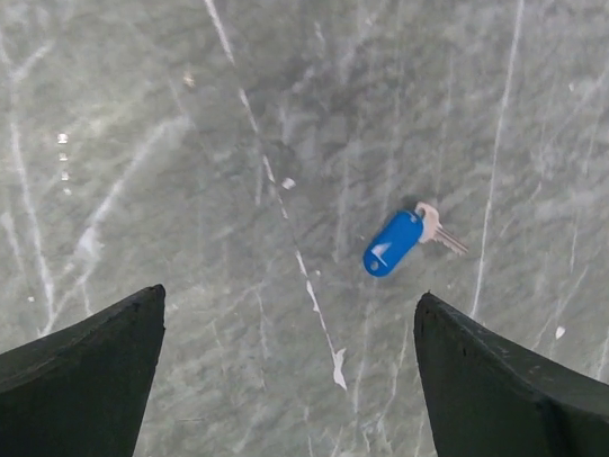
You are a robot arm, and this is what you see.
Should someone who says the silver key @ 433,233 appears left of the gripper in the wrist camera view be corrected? Yes
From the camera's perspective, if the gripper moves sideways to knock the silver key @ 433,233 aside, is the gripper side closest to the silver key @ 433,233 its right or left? Right
